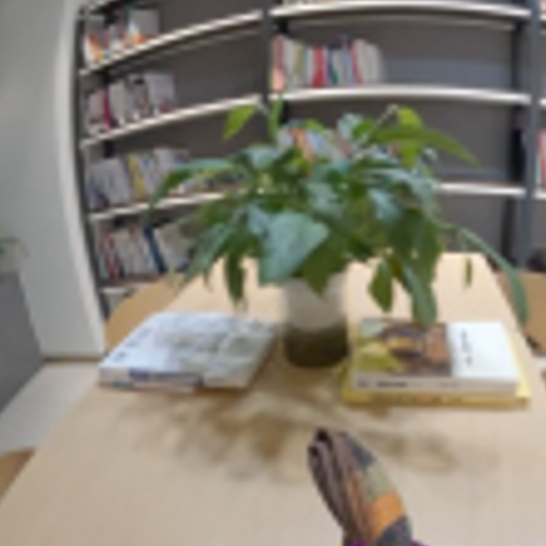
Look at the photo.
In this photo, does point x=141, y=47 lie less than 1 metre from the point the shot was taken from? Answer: no
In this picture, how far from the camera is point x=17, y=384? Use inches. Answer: Around 90.9 inches.
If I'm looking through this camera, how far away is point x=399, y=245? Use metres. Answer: Maybe 0.379 metres.
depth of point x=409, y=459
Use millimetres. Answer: The camera is 400 millimetres from point x=409, y=459.
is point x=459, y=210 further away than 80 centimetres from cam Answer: yes
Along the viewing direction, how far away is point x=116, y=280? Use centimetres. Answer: 234.8 centimetres, roughly.
